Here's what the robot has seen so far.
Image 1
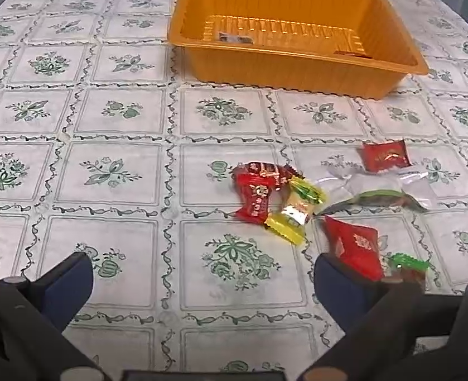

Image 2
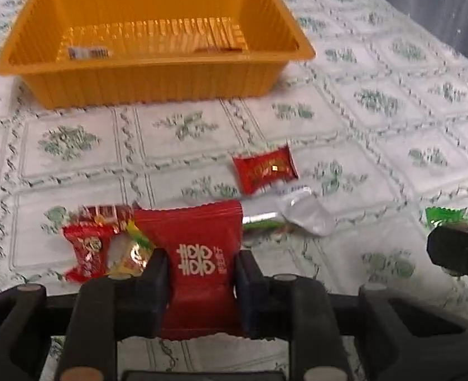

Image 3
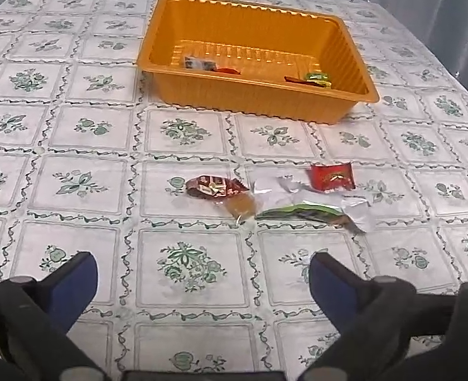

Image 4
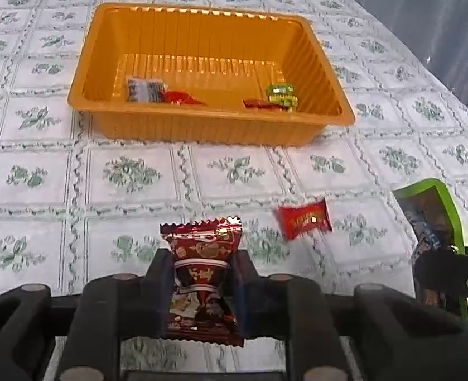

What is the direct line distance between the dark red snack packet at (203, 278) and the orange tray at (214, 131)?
26.9cm
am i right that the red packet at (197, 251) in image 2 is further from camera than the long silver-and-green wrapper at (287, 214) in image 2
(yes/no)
No
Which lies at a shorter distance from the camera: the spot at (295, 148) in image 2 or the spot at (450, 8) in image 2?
The spot at (295, 148) in image 2
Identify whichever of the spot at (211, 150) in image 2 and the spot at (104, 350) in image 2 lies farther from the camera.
The spot at (211, 150) in image 2
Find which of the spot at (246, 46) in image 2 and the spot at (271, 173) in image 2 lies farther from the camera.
The spot at (246, 46) in image 2
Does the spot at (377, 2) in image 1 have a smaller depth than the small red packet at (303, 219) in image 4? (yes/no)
No
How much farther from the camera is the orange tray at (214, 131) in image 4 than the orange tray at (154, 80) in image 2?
6.0cm
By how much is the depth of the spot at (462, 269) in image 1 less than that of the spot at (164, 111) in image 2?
6.7cm
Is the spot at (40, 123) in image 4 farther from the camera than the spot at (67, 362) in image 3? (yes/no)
Yes
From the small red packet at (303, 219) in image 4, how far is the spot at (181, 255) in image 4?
21.8cm
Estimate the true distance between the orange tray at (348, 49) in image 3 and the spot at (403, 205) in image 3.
22.8cm
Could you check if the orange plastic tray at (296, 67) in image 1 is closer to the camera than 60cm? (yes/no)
Yes
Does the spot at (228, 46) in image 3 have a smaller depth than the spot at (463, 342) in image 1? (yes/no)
No
